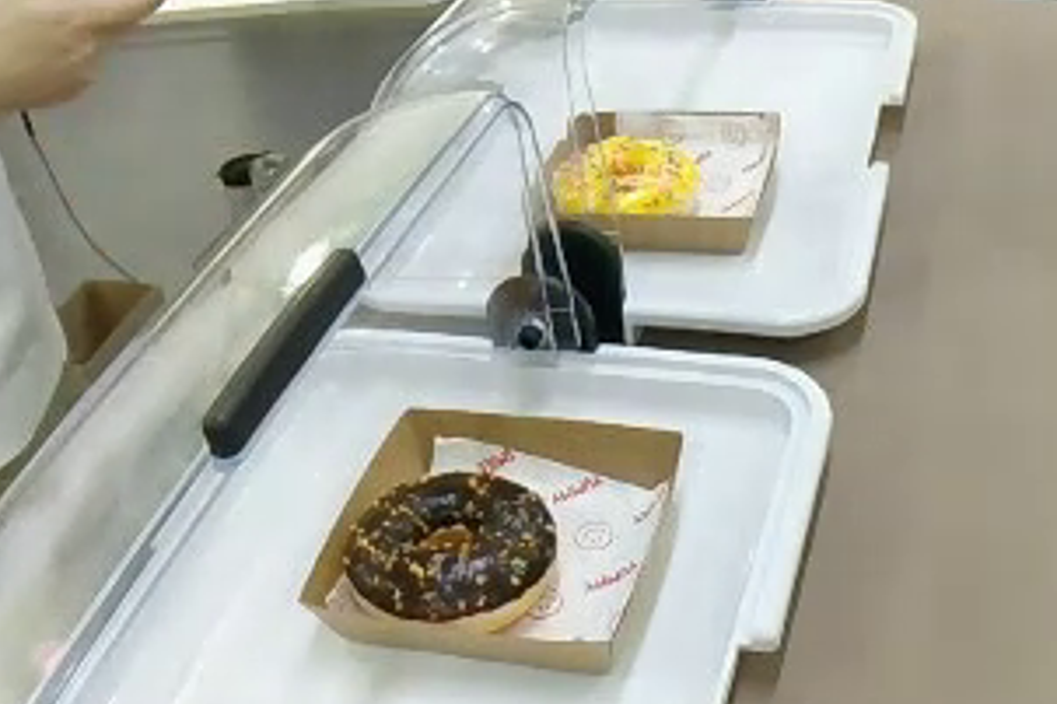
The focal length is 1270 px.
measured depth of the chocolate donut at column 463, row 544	0.543 metres
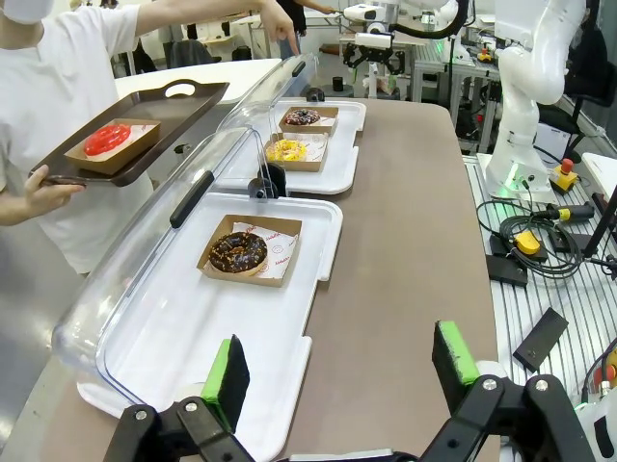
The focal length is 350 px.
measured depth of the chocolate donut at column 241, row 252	0.540 metres
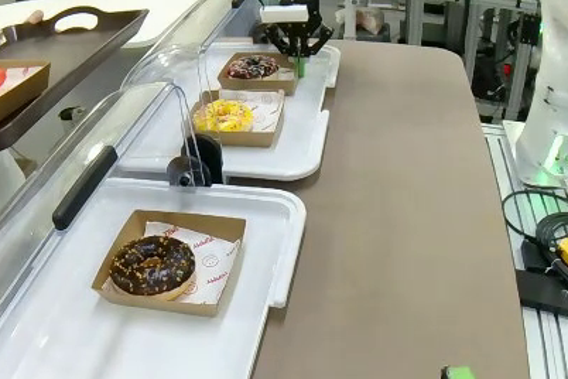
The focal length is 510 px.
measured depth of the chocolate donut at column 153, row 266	0.539 metres
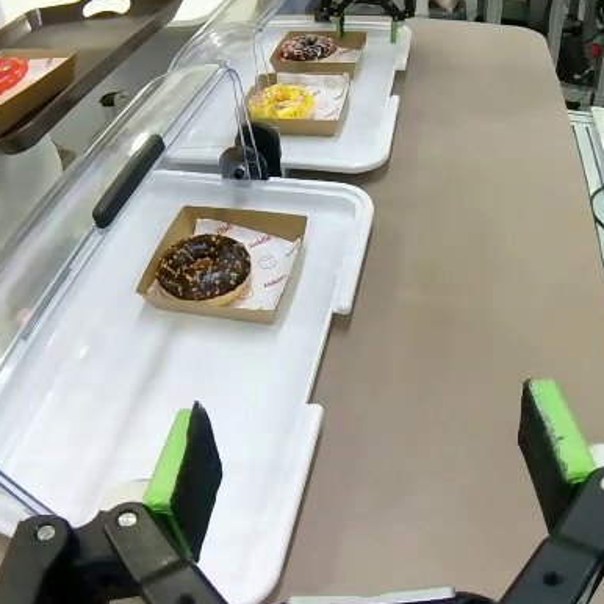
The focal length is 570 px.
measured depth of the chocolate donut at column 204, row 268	0.539 metres
